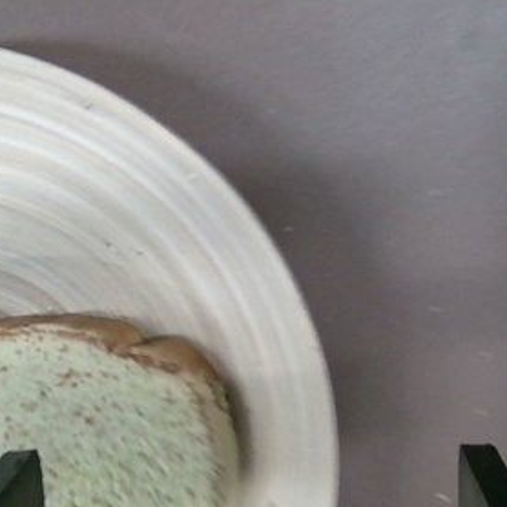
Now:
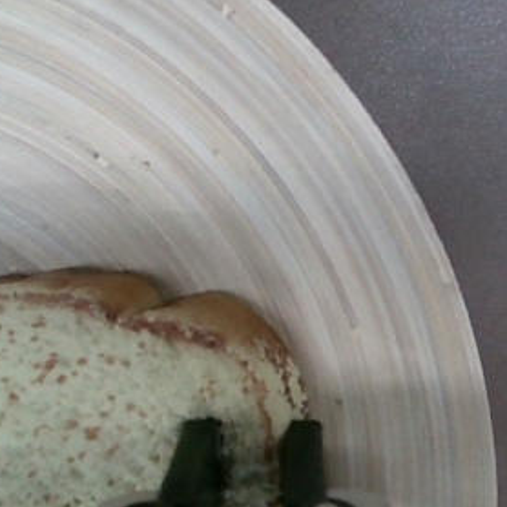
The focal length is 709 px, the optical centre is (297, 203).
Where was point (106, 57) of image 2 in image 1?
[119, 190]
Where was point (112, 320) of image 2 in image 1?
[110, 350]
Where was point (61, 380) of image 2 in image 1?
[73, 385]
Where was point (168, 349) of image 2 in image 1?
[143, 371]
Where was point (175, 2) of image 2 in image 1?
[163, 166]
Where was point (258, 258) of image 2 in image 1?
[204, 316]
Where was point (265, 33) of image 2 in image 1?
[214, 190]
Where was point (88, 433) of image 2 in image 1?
[86, 419]
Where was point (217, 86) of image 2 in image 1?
[185, 215]
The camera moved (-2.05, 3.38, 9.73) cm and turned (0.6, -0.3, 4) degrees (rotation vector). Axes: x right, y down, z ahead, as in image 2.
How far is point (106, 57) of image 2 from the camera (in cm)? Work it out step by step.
Match in image 1: (119, 190)
Lens distortion: small
With the camera's turn undone = (119, 190) rotated by (-0.6, 0.3, -4) degrees = (123, 210)
Disparity in y = 210 − 57 = 153 px
Pixels from centre = 210 − 203 = 7 px
Depth = (focal length × move down − pixels from centre × move ahead) / disparity = (709 × 3.38 − 7 × 9.73) / 153 = (2396.42 − 68.11) / 153 = 2328.31 / 153 = 15.2 cm
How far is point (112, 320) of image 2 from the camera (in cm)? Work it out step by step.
Match in image 1: (110, 350)
Lens distortion: small
With the camera's turn undone = (110, 350) rotated by (-0.6, 0.3, -4) degrees = (125, 370)
Disparity in y = 370 − 320 = 50 px
Pixels from centre = 370 − 203 = 167 px
Depth = (focal length × move down − pixels from centre × move ahead) / disparity = (709 × 3.38 − 167 × 9.73) / 50 = (2396.42 − 1624.91) / 50 = 771.51 / 50 = 15.4 cm
